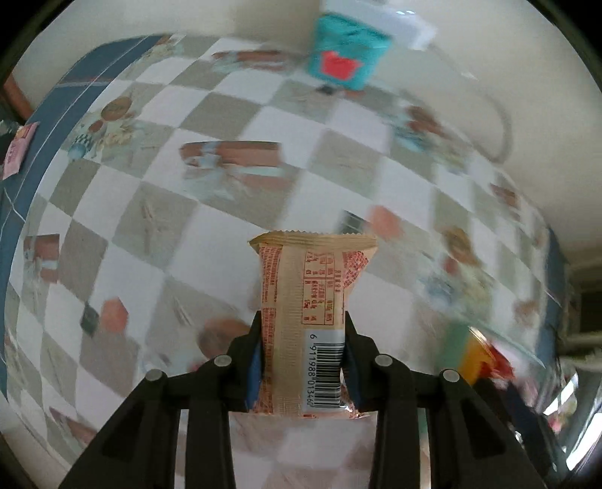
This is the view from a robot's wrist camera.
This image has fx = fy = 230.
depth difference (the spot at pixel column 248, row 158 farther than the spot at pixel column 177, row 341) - 31 millimetres
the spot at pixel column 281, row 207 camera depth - 180 millimetres
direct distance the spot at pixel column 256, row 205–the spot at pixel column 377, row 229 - 102 millimetres
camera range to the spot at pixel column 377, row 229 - 189 millimetres
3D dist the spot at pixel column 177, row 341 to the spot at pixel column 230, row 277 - 66 millimetres
